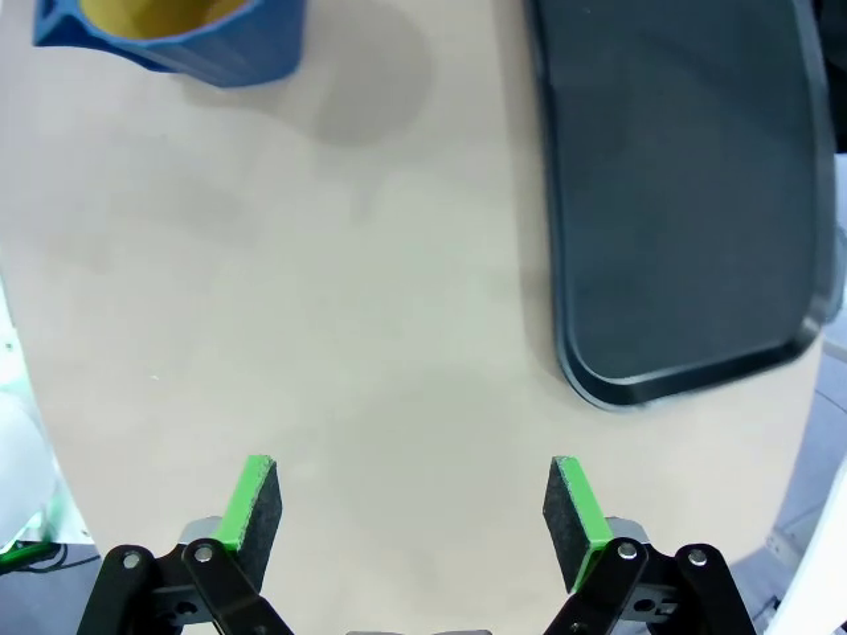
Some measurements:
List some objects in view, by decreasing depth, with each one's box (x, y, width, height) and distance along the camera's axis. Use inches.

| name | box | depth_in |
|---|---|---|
| black plastic tray | [528, 0, 307, 409] | 9.8 |
| blue measuring cup | [34, 0, 272, 87] | 4.3 |

